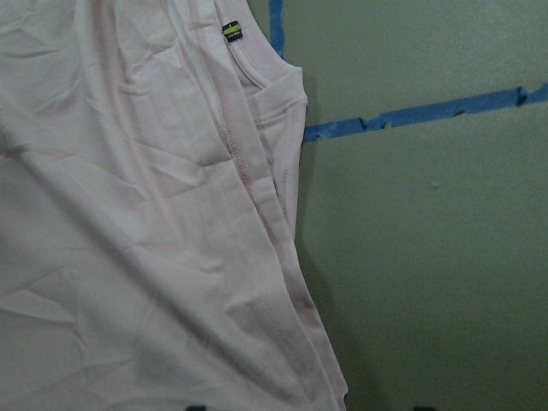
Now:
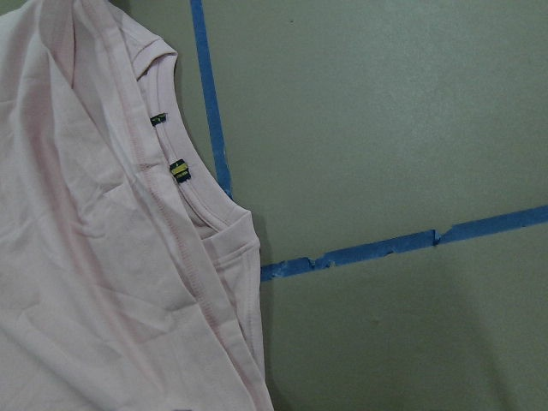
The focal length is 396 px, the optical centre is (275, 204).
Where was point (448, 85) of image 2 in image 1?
out of view
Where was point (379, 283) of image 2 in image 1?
[443, 146]
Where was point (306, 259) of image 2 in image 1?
[359, 119]
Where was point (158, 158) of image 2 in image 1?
[212, 19]
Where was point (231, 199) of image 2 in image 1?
[282, 59]
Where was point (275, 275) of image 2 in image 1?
[320, 135]
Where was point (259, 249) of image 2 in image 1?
[305, 106]
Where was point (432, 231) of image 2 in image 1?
[517, 90]
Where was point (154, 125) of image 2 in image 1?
out of view
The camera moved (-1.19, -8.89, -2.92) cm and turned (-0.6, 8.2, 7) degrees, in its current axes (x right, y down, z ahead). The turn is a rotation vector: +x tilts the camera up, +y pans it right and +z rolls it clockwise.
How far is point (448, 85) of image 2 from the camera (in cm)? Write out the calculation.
Match in image 1: out of view, so can't triangulate
Depth ≈ 26.5 cm
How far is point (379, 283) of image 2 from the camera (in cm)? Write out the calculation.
Match in image 1: (443, 146)
Lens distortion: small
With the camera's turn undone = (443, 146) rotated by (0.6, -8.2, -7) degrees = (372, 129)
Parallax in y = 129 - 283 = -154 px
Pixels from centre = 129 - 204 = -75 px
Depth = (focal length * move down - pixels from centre * move ahead) / parallax = (396 * (-8.89) - (-75) * (-2.92)) / (-154) = (-3520.44 - 219) / (-154) = -3739.44 / (-154) = 24.3 cm
